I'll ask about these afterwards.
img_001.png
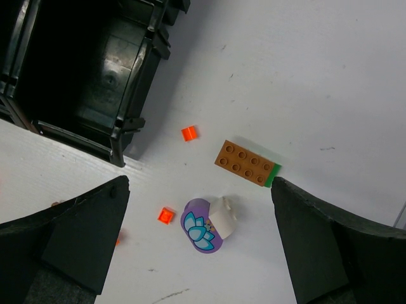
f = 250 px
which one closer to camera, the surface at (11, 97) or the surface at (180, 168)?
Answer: The surface at (11, 97).
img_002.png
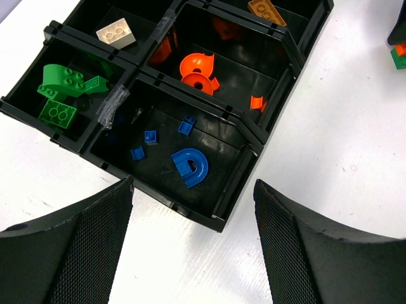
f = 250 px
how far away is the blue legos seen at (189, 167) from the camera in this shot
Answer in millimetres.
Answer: About 320 millimeters.
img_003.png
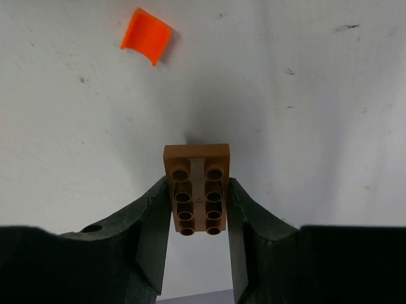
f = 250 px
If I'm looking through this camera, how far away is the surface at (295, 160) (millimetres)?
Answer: About 159 millimeters.
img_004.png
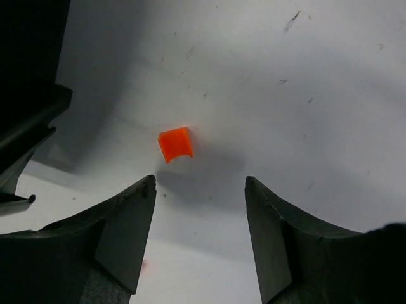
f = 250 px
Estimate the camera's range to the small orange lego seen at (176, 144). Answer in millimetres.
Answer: About 141 millimeters.
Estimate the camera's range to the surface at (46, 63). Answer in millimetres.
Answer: About 108 millimeters.
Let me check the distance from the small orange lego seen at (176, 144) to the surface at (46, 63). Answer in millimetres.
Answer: About 71 millimeters.
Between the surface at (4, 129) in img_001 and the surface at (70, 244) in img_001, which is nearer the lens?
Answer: The surface at (70, 244) in img_001.
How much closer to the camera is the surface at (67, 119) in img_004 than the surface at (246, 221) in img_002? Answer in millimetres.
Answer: 189 millimeters.
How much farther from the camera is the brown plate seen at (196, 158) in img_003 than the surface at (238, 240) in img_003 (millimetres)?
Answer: About 33 millimeters.
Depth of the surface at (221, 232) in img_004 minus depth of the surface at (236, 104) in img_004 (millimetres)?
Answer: About 44 millimeters.
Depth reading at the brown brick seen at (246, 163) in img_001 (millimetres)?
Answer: About 291 millimeters.
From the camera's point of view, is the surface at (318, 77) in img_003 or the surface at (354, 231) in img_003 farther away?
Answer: The surface at (318, 77) in img_003.
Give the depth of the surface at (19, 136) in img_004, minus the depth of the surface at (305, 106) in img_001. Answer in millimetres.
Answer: -224 millimeters.
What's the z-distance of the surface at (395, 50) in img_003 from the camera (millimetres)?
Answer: About 114 millimeters.
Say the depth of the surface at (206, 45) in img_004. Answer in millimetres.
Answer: About 122 millimeters.
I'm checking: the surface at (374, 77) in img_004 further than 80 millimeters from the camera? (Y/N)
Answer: Y.
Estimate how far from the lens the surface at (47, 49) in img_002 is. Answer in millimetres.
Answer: About 348 millimeters.
